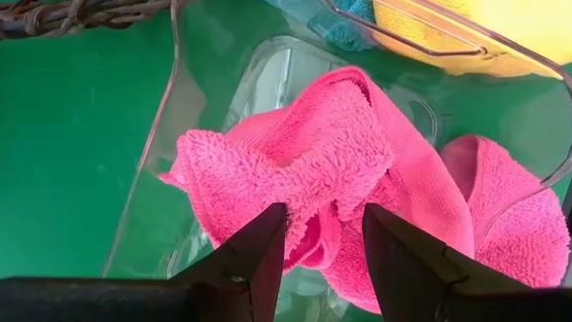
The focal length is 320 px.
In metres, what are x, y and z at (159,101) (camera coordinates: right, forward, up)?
(-0.096, 0.239, 0.045)

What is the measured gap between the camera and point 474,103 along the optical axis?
220mm

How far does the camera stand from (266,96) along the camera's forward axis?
8.94 inches

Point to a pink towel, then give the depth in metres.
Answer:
(362, 179), 0.122 metres

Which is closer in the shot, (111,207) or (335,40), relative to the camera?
(335,40)

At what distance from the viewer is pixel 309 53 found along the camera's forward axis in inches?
8.66

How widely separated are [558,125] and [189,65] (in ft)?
0.874

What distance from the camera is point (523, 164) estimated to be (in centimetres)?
22.5

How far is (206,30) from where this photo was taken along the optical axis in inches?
8.93

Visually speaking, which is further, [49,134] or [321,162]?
[49,134]

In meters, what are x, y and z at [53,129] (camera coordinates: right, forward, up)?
(-0.187, 0.250, 0.025)

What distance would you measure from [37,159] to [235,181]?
230mm

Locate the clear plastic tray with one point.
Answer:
[546,67]

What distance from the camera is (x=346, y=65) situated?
219 mm

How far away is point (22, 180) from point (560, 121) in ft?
1.362

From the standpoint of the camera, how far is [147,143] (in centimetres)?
24.5

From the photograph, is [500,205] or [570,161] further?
[570,161]

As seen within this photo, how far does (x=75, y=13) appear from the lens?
0.118m

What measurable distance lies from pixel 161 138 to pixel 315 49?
13.3 cm
